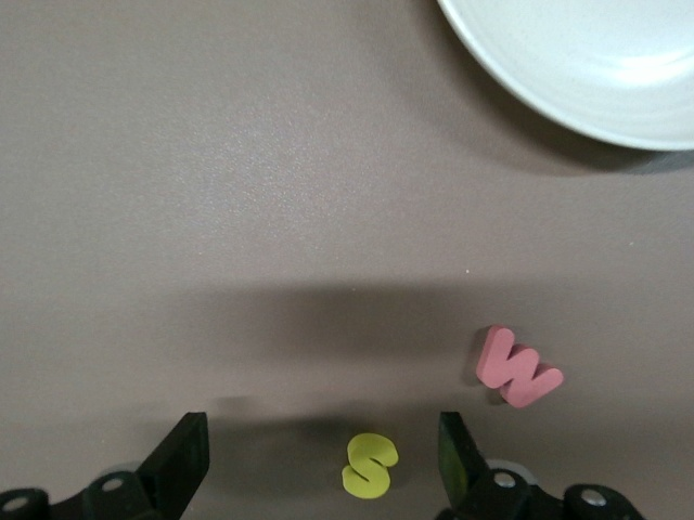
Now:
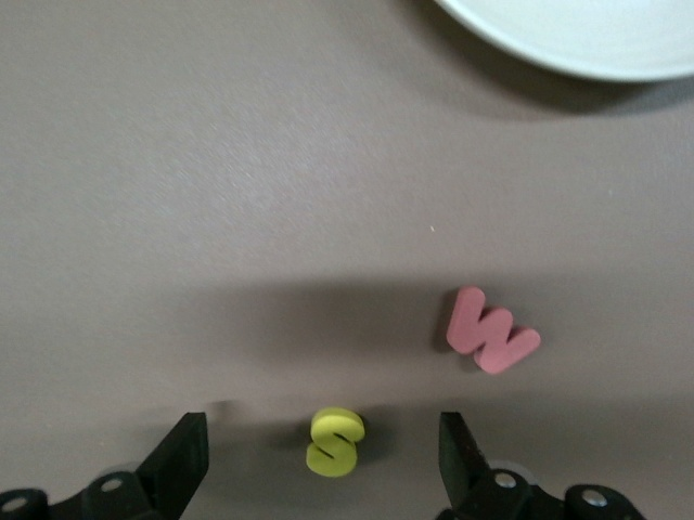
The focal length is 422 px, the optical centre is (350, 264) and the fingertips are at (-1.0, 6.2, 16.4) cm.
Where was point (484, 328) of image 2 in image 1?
[512, 366]
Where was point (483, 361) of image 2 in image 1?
[509, 395]
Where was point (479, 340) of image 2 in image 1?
[507, 376]
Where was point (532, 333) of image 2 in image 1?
[556, 371]
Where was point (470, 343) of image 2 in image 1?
[498, 379]
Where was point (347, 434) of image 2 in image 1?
[382, 460]
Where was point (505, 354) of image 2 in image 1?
[530, 390]
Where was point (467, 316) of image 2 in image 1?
[497, 354]
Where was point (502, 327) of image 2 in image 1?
[529, 365]
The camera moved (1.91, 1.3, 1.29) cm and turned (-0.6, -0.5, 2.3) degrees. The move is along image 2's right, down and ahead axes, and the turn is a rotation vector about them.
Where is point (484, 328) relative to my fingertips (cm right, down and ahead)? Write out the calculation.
Match in image 1: (512, 366)
Lens distortion: small
Corrected for the turn = (512, 366) rotated by (0.6, 0.5, -2.3) degrees = (520, 355)
Disparity in x = 520 - 484 = 36 px
Pixels from centre = 520 - 350 = 170 px
Depth = (focal length · move right - pixels from centre · move ahead) / disparity = (422 · 1.91 - 170 · 1.29) / 36 = (806.02 - 219.3) / 36 = 586.72 / 36 = 16.3 cm
Right of the camera = (x - centre x) · depth / focal length = (484 - 350) · 16.3 / 422 = 5.2 cm
Down from the camera = (y - centre y) · depth / focal length = (328 - 264) · 16.3 / 422 = 2.5 cm
From the fingertips = (right, down, depth) - fingertips = (5.2, 2.5, 16.3) - (-1.0, 6.2, 16.4) = (6.2, -3.7, -0.1) cm
Between the fingers? no
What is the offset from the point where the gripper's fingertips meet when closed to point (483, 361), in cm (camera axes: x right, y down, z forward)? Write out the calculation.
Match in image 1: (509, 395)
Lens distortion: small
Corrected for the turn = (509, 395) rotated by (0.6, 0.5, -2.3) degrees = (518, 384)
Disparity in x = 518 - 483 = 35 px
Pixels from centre = 518 - 350 = 168 px
Depth = (focal length · move right - pixels from centre · move ahead) / disparity = (422 · 1.91 - 168 · 1.29) / 35 = (806.02 - 216.72) / 35 = 589.3 / 35 = 16.8 cm
Right of the camera = (x - centre x) · depth / focal length = (483 - 350) · 16.8 / 422 = 5.3 cm
Down from the camera = (y - centre y) · depth / focal length = (361 - 264) · 16.8 / 422 = 3.9 cm
From the fingertips = (right, down, depth) - fingertips = (5.3, 3.9, 16.8) - (-1.0, 6.2, 16.4) = (6.3, -2.3, 0.4) cm
Between the fingers? no
